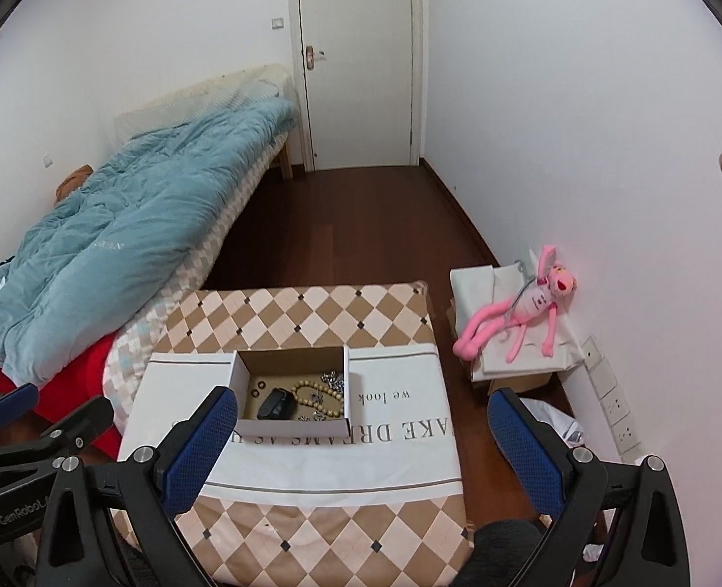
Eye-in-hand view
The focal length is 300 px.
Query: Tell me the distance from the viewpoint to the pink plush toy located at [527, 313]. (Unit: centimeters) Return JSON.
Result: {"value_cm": 82.9}
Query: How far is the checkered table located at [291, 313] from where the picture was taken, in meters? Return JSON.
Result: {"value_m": 0.596}
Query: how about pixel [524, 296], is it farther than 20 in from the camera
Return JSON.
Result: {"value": true}
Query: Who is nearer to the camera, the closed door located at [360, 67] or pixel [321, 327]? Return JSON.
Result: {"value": "pixel [321, 327]"}
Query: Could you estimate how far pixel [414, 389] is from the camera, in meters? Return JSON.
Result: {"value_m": 0.468}
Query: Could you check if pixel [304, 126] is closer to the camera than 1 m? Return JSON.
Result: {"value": false}
